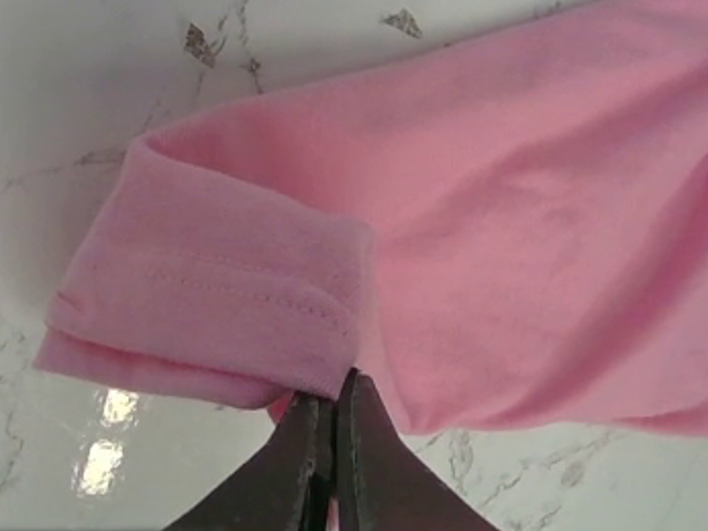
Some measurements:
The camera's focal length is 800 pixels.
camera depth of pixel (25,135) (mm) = 203
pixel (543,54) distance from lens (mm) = 252
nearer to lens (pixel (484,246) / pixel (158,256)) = pixel (158,256)
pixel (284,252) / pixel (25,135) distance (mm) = 90
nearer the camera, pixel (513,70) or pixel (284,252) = pixel (284,252)
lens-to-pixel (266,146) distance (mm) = 223
